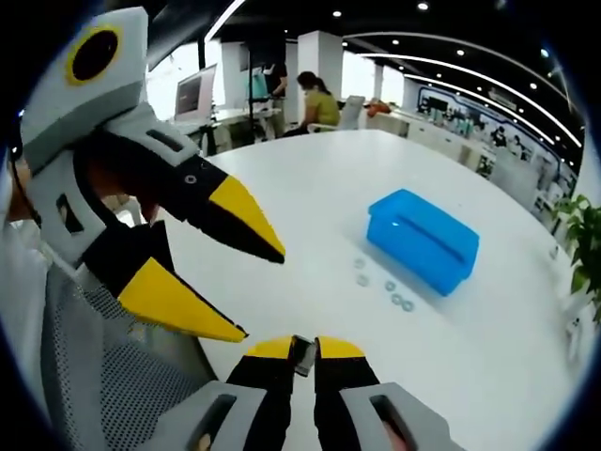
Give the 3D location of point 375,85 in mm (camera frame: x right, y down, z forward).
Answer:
(1826, -3923, 3669)

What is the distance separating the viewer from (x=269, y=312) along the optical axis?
0.675 ft

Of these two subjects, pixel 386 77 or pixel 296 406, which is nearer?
pixel 296 406

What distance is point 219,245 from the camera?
0.280m

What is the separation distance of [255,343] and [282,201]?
25.9 centimetres

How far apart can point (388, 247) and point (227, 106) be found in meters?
4.342

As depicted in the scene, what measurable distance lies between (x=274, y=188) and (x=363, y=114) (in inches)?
111.23

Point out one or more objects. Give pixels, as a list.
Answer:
- tweezers (302, 355)

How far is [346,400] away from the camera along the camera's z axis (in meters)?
0.046

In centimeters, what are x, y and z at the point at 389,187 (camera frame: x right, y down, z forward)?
(20.3, -12.3, 42.7)

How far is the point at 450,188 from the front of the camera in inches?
18.36

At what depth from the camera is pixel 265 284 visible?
23.3cm

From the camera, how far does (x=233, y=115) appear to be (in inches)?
69.13

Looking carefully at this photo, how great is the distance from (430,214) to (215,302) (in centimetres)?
34.9

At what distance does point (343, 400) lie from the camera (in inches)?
1.82

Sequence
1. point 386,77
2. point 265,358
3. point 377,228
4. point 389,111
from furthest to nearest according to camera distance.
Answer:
point 386,77
point 389,111
point 377,228
point 265,358

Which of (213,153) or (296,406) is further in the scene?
(213,153)

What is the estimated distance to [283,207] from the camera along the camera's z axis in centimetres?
35.4
